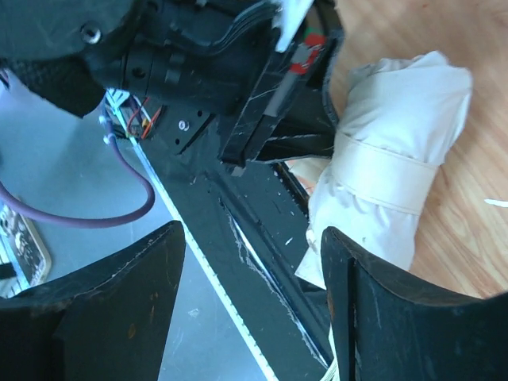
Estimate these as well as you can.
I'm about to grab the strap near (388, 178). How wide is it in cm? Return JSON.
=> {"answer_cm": 2.9}
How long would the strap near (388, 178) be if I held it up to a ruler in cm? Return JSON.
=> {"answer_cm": 5.8}
